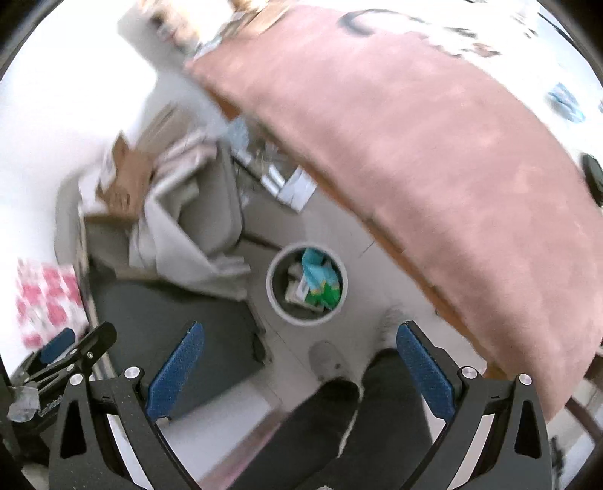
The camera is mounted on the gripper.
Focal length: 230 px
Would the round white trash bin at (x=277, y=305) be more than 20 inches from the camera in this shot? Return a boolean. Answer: true
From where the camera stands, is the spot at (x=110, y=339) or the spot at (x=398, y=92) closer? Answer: the spot at (x=110, y=339)
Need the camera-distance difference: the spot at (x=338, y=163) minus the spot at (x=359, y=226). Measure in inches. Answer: -27.6 inches
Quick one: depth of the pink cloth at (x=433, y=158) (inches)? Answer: 7.4 inches
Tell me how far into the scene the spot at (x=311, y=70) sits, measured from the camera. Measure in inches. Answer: 9.6 inches
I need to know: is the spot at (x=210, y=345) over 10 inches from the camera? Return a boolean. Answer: true
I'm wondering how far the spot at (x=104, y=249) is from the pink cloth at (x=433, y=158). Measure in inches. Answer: 31.1 inches
